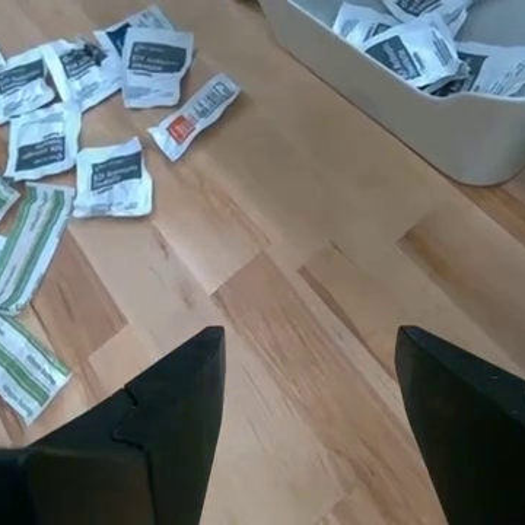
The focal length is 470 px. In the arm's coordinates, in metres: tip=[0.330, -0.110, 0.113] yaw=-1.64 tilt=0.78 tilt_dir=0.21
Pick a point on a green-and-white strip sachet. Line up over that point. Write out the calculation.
Green-and-white strip sachet: pixel (9, 358)
Going straight down, the gripper lands at: (366, 399)
Gap right in the picture ≈ -0.197 m
Gap up in the picture ≈ 0.026 m
Picture right, in the arm's axes = (cos(yaw), sin(yaw)) = (cos(-1.64), sin(-1.64)) = (-0.069, -0.998)
Picture up, in the arm's axes = (-sin(yaw), cos(yaw)) = (0.998, -0.069)
Move = gap right × picture right + gap up × picture up = -0.197 × (-0.069, -0.998) + 0.026 × (0.998, -0.069) = (0.040, 0.195) m
Target = tip + move = (0.330, -0.110) + (0.040, 0.195) = (0.370, 0.085) m
Distance to move = √(0.040² + 0.195²) = 0.199 m
Lined up already (within 0.02 m)? 0.199 ≥ 0.02, so no
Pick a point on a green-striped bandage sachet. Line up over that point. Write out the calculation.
Green-striped bandage sachet: pixel (12, 279)
Going straight down, the gripper lands at: (366, 399)
Gap right in the picture ≈ -0.205 m
Gap up in the picture ≈ 0.074 m
Picture right, in the arm's axes = (cos(yaw), sin(yaw)) = (cos(-1.64), sin(-1.64)) = (-0.069, -0.998)
Picture up, in the arm's axes = (-sin(yaw), cos(yaw)) = (0.998, -0.069)
Move = gap right × picture right + gap up × picture up = -0.205 × (-0.069, -0.998) + 0.074 × (0.998, -0.069) = (0.088, 0.199) m
Target = tip + move = (0.330, -0.110) + (0.088, 0.199) = (0.418, 0.089) m
Distance to move = √(0.088² + 0.199²) = 0.218 m
Lined up already (within 0.02 m)? 0.218 ≥ 0.02, so no
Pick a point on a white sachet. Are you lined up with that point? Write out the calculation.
White sachet: pixel (158, 50)
Going straight down, the gripper lands at: (366, 399)
Gap right in the picture ≈ -0.119 m
Gap up in the picture ≈ 0.226 m
Picture right, in the arm's axes = (cos(yaw), sin(yaw)) = (cos(-1.64), sin(-1.64)) = (-0.069, -0.998)
Picture up, in the arm's axes = (-sin(yaw), cos(yaw)) = (0.998, -0.069)
Move = gap right × picture right + gap up × picture up = -0.119 × (-0.069, -0.998) + 0.226 × (0.998, -0.069) = (0.234, 0.103) m
Target = tip + move = (0.330, -0.110) + (0.234, 0.103) = (0.564, -0.007) m
Distance to move = √(0.234² + 0.103²) = 0.256 m
Lined up (within 0.02 m)? 0.256 ≥ 0.02, so no
